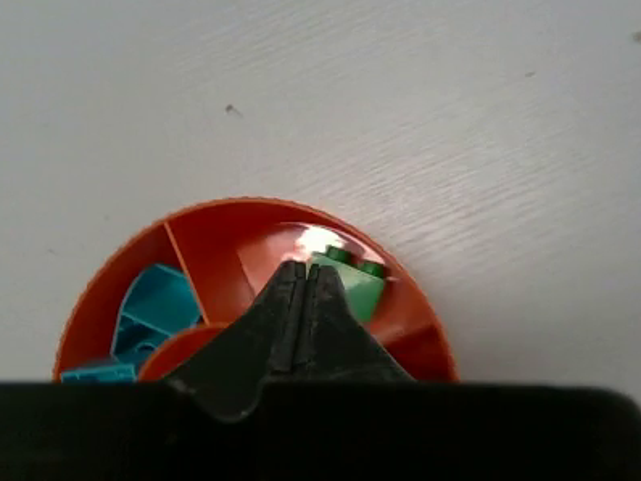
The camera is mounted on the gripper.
Please estimate how far the green lego at (356, 275) lies ahead of the gripper tips along its pointing axis. (Unit: centimetres) Answer in a sentence.
The approach-axis offset between the TCP and the green lego at (356, 275) is 4.2 cm.

How far does the bowl at (210, 251) sit from the gripper fingertips? (Unit: centimetres) Answer in a sentence.
From the fingertips, the distance to the bowl at (210, 251) comes to 9.6 cm.

aim check on the green lego at (356, 275), tolerance 3 cm
No

